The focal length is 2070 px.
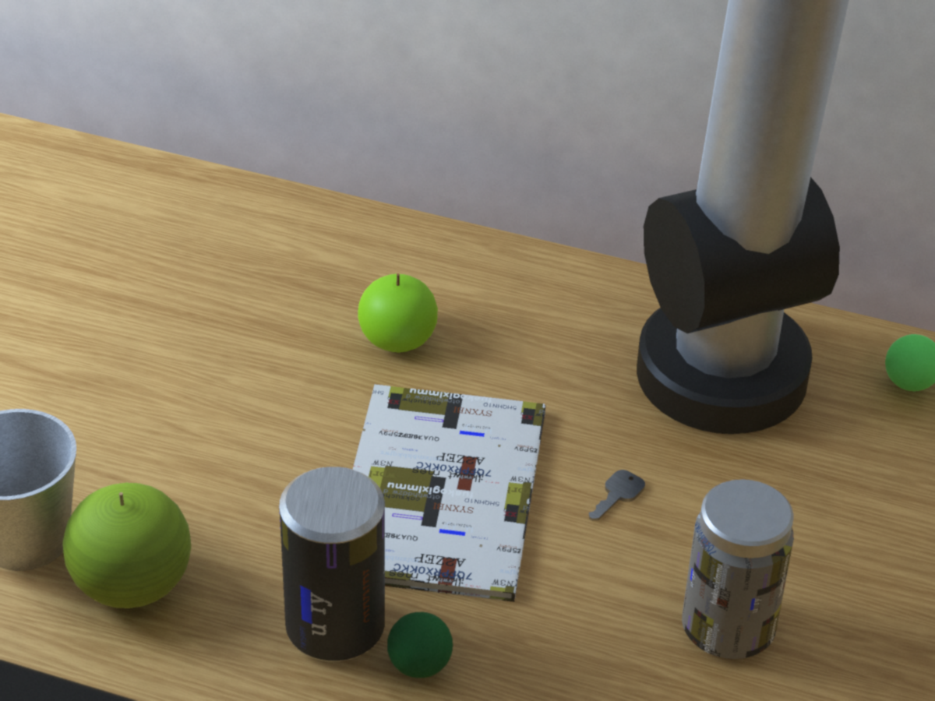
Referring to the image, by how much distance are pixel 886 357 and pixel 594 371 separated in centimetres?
21.9

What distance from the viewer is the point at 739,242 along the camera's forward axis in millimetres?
1432

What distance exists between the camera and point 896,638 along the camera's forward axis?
1.38 metres

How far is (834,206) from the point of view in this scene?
170.3 centimetres

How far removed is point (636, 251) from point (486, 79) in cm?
20.4

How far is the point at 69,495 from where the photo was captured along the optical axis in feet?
4.55

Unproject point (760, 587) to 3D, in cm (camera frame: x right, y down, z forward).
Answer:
(18.6, 15.1, 131.3)

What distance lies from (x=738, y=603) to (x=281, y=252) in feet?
1.74

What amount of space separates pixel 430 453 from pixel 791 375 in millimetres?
272

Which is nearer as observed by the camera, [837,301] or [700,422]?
[700,422]

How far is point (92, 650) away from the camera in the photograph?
1357 millimetres

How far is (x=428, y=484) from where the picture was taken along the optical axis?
1.47m

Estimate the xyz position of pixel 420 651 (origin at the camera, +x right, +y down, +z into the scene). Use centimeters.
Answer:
(-3.0, 19.2, 131.9)

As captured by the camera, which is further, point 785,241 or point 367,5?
point 367,5

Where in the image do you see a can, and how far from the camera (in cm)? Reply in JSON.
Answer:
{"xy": [333, 563], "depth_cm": 128.7}

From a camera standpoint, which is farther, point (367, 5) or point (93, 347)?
point (367, 5)

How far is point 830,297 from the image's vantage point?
69.44 inches

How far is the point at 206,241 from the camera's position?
167.7 cm
